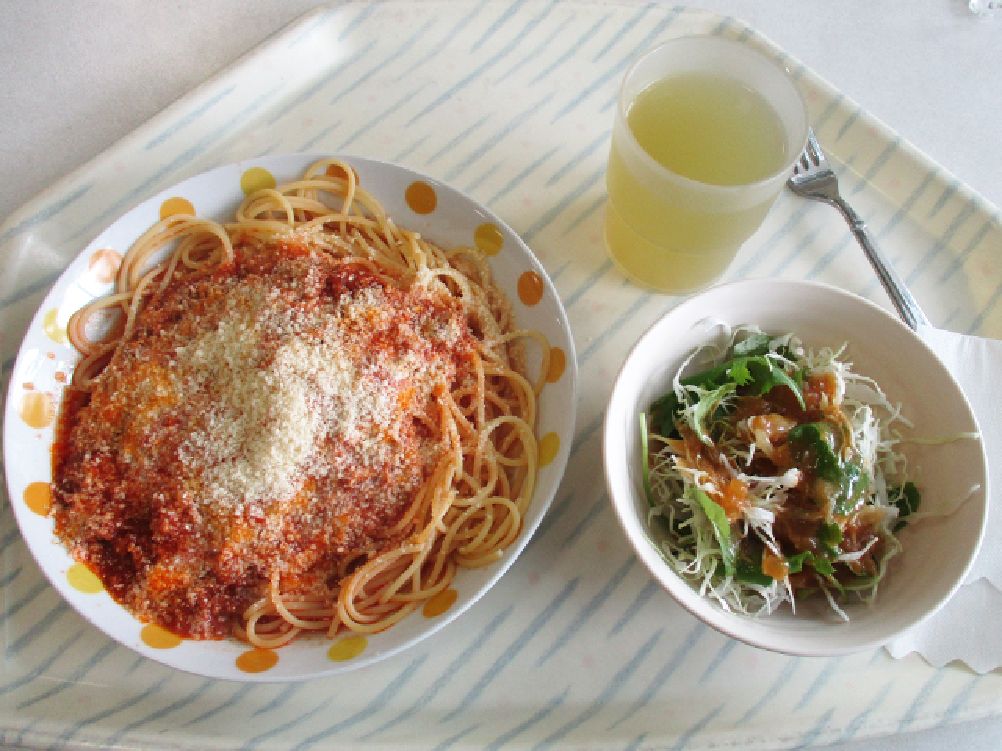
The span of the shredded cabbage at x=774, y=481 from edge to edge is 11 centimeters.
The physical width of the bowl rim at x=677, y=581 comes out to 13 centimeters.
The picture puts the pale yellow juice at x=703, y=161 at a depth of 36 centimeters.
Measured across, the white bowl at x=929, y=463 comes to 15 centimeters.
